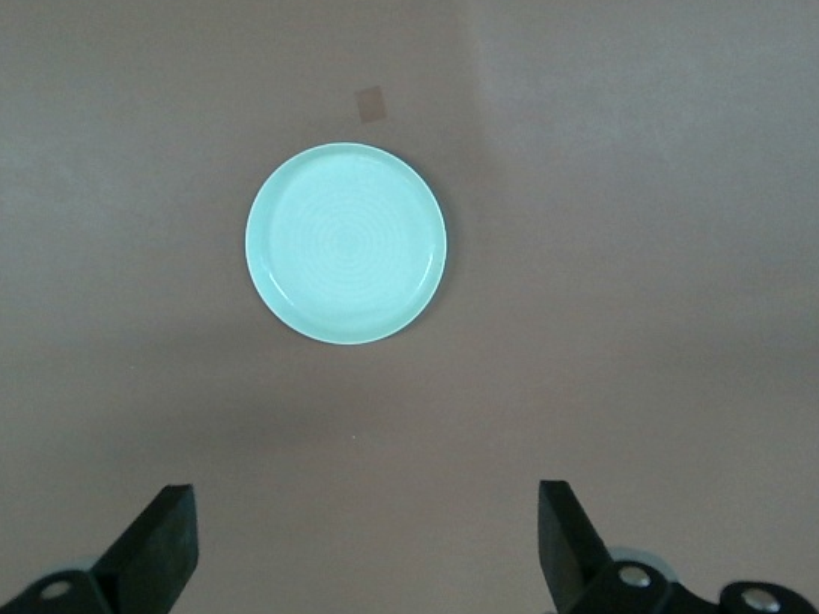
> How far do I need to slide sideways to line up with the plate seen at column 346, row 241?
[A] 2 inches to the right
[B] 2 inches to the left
B
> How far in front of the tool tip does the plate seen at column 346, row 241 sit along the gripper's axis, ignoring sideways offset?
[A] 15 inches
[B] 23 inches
A
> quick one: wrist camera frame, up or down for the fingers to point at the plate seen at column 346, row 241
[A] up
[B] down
A
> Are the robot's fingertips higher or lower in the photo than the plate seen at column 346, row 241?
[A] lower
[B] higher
A
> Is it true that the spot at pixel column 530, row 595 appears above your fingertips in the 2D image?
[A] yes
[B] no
B
